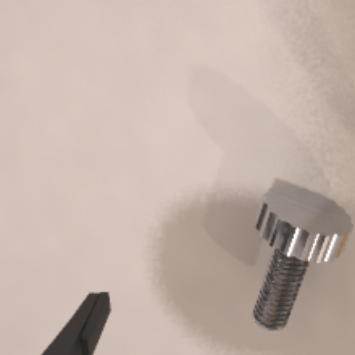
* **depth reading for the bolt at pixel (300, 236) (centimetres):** 16.9
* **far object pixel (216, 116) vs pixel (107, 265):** pixel (107, 265)
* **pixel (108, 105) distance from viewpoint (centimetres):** 20.8
